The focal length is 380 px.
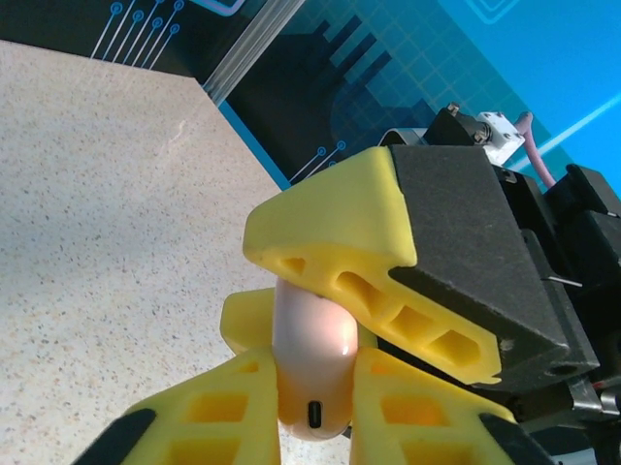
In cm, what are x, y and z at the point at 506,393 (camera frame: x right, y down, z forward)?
(5.3, 4.4, 10.1)

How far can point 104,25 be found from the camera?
0.52m

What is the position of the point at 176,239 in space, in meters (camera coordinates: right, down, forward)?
(-0.163, 0.010, 0.459)

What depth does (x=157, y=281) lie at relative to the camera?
404 mm

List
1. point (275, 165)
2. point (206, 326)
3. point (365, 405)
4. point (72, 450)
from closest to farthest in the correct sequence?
point (365, 405) → point (72, 450) → point (206, 326) → point (275, 165)

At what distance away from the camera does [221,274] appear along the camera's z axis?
1.568 feet

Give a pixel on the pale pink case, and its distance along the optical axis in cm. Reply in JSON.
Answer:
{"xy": [310, 368], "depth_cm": 8.3}

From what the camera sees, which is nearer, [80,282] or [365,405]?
[365,405]

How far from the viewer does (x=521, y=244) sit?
0.258ft

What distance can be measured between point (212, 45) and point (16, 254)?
53.9 cm

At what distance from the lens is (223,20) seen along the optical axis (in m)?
0.67

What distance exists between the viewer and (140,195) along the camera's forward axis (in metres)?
0.46

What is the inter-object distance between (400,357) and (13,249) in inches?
13.36

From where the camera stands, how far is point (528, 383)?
0.271 ft

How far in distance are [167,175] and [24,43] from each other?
0.23 meters

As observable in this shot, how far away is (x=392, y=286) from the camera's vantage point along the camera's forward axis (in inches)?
2.91

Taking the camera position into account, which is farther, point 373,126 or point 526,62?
point 373,126

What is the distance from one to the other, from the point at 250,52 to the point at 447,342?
77.6 cm
